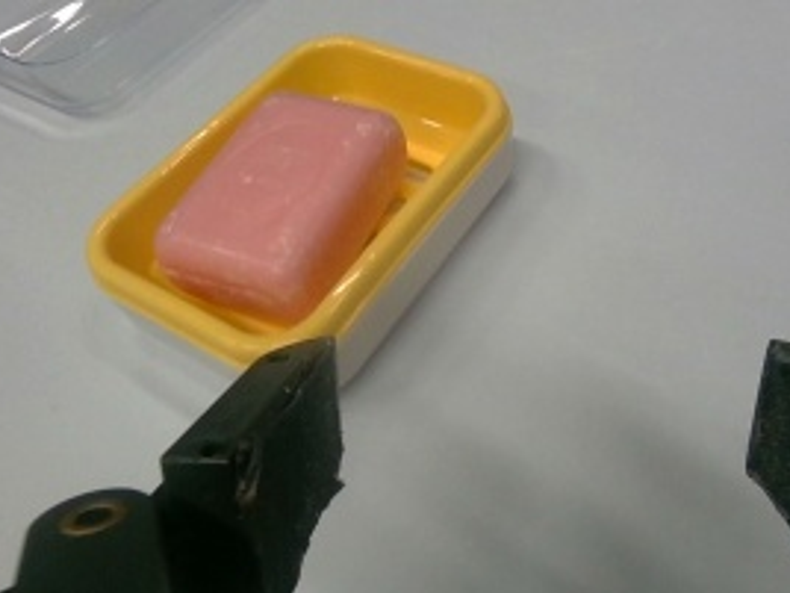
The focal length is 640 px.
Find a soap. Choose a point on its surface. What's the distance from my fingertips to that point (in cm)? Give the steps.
Where the fingertips would meet: pixel (533, 391), depth ≈ 11.2 cm
Soap: pixel (284, 202), depth ≈ 18.9 cm
Forward = object depth - fingertip depth = 18.9 - 11.2 = 7.7 cm
Right of the fingertips ≈ -6.7 cm
Down from the fingertips ≈ -5.1 cm
Straight-line distance = √(forward² + right² + down²) = √(7.7² + (-6.7)² + (-5.1)²) = 11.4 cm
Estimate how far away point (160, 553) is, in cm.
6.1
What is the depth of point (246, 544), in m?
0.070
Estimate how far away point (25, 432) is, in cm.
20.3
